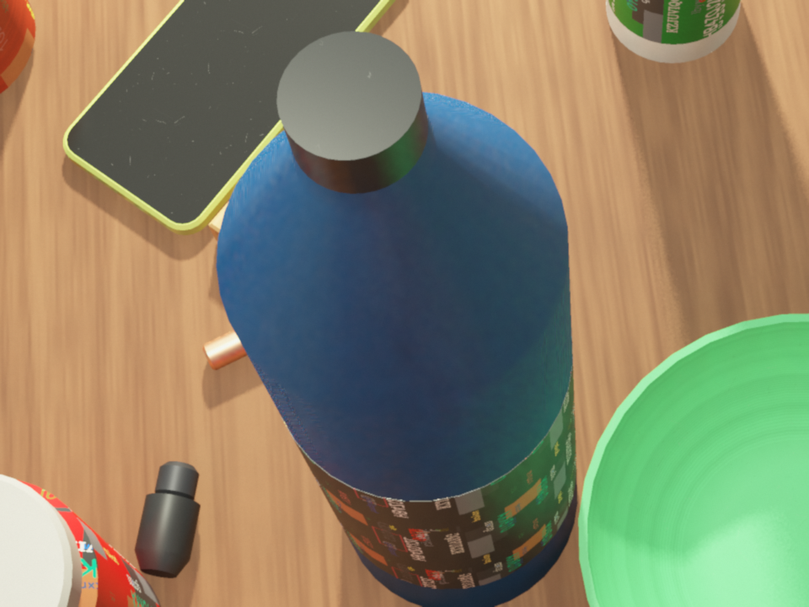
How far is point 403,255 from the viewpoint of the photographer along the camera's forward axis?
0.377 metres

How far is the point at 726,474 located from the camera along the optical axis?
0.627 meters

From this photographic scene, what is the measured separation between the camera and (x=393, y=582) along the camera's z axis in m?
0.602

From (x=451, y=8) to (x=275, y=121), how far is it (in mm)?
90

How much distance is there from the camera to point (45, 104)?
72.0 cm

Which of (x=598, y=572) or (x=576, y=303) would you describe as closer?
(x=598, y=572)

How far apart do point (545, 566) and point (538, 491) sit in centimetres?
9.8

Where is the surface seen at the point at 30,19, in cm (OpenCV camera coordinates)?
(-15.8, -12.0, 72.1)

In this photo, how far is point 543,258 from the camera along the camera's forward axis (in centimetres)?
40.8

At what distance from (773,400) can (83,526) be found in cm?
25.4

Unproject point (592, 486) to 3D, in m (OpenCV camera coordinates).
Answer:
(0.066, 0.064, 0.597)

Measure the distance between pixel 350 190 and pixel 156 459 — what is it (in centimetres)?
32.0

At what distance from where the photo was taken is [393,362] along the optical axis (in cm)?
39.6

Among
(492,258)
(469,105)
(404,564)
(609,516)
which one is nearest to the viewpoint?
(492,258)

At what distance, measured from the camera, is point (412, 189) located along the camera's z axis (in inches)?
14.45

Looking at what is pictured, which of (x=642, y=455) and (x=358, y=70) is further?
(x=642, y=455)

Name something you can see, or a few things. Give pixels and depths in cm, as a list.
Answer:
- plug (168, 522): 62.5 cm

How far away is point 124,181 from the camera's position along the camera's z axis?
0.693m
